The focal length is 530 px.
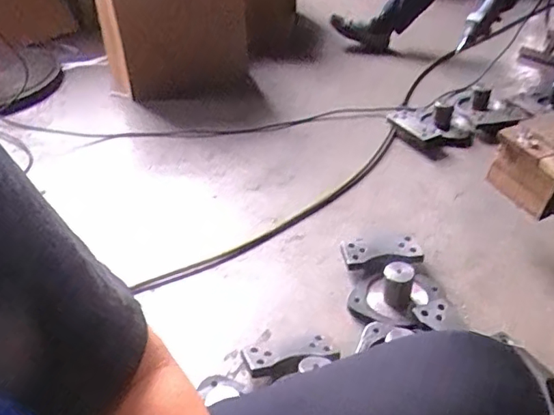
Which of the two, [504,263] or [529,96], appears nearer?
[504,263]

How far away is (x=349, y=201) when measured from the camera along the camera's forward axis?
1.146m

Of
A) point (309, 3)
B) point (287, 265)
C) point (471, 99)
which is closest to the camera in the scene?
point (287, 265)

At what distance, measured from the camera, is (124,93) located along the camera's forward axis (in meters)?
1.687

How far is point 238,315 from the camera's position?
3.112 ft

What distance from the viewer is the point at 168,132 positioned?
1.567 m

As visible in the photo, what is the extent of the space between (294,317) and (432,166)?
538 millimetres

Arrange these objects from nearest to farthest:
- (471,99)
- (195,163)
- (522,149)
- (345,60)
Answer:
(522,149), (195,163), (471,99), (345,60)

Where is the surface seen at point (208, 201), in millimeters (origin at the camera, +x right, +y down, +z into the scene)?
(-162, -15, 1271)

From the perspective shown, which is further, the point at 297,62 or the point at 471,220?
the point at 297,62

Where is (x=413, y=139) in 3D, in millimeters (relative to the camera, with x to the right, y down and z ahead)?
(352, -175, 1358)

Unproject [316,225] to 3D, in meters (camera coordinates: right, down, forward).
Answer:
(0.083, 0.038, 1.109)

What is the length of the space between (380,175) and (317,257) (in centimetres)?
31.4

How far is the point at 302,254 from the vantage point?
3.479 feet

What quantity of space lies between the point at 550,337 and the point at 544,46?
3.786 ft

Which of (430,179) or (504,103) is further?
(504,103)

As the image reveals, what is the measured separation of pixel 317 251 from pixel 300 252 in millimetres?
34

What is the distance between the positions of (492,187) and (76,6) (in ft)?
5.216

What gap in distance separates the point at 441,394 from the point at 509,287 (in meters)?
0.686

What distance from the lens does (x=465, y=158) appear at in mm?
1183

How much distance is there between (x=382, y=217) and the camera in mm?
1132

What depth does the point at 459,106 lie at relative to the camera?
143.3 centimetres

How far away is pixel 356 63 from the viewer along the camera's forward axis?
191.1 cm
